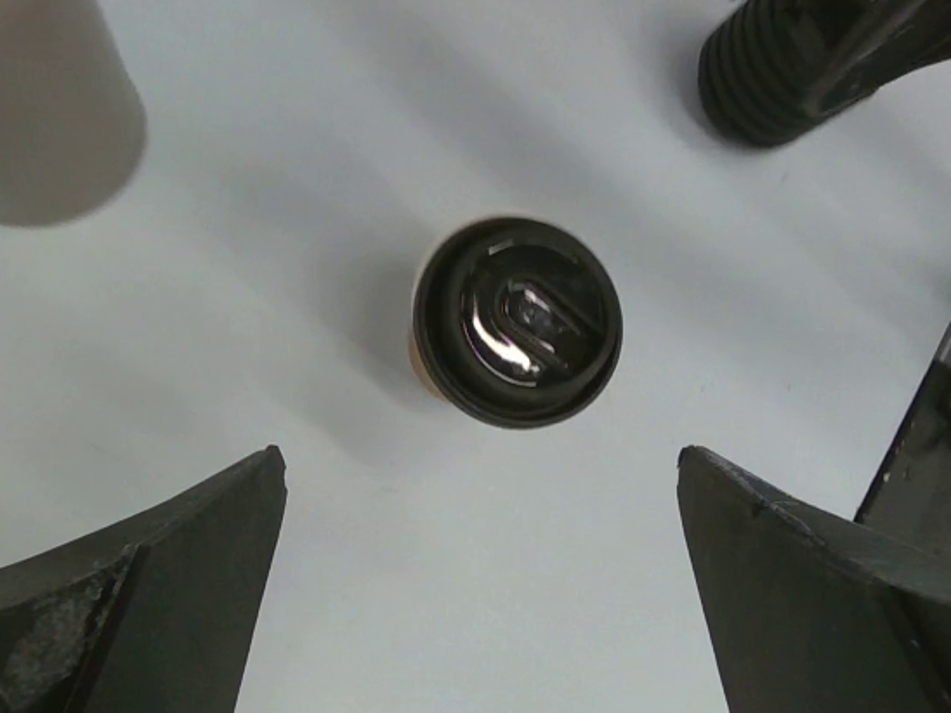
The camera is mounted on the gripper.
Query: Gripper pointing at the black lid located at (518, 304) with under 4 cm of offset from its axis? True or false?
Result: False.
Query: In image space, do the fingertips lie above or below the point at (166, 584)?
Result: Above.
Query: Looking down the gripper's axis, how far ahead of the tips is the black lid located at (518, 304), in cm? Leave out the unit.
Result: 11.7
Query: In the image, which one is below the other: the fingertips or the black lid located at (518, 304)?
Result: The fingertips.
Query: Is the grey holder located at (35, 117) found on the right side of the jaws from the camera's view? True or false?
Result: False.
